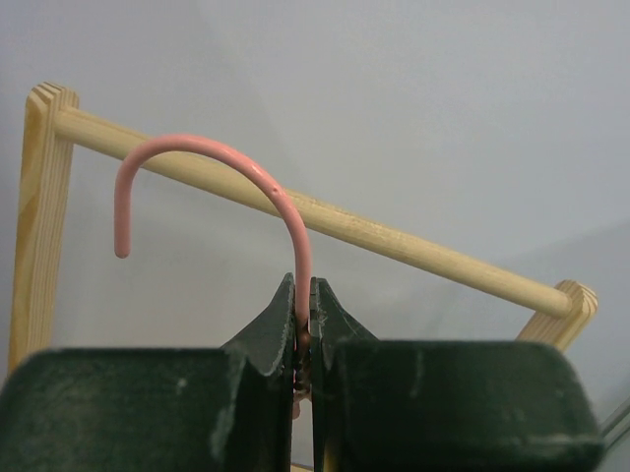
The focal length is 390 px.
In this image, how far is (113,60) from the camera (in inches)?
17.34

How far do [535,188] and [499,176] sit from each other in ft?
0.188

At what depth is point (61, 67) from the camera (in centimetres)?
44.1

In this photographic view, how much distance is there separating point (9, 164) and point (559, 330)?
2.191 feet

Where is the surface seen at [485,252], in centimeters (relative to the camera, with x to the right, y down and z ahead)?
(25.4, 2.1, 57.5)

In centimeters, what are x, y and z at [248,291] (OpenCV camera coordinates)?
(-10.1, 8.0, 58.1)

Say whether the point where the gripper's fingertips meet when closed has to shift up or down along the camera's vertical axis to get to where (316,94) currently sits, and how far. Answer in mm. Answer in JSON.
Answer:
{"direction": "up", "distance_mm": 192}

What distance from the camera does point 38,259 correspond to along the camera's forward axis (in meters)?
0.359

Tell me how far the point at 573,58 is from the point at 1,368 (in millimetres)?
939

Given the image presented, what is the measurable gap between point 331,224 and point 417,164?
22.4cm

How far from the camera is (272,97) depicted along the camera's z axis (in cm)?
46.6

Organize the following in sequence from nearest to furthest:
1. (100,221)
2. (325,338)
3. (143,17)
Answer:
(325,338) → (143,17) → (100,221)

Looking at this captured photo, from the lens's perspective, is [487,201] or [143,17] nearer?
[143,17]

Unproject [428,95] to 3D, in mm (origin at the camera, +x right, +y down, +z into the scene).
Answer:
(139, -176, 474)

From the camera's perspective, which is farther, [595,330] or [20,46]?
[595,330]

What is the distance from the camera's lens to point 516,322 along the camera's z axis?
63.3 cm

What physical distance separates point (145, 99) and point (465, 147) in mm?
406

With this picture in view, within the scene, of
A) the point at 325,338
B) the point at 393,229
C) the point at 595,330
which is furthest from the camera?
the point at 595,330

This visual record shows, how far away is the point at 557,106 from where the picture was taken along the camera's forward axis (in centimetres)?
48.7

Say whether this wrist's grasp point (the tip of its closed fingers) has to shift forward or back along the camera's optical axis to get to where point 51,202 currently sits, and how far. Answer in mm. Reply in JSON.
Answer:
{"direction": "forward", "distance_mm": 193}

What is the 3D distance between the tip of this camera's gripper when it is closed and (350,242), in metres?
0.208

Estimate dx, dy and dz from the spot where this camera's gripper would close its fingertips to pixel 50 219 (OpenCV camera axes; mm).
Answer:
(-240, -35, 201)

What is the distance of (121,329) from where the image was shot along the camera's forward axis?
0.601 m

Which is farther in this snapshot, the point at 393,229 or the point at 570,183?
the point at 570,183

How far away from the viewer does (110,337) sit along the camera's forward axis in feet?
1.989

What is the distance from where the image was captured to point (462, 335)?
64.0 centimetres

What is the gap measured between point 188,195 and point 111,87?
0.154m
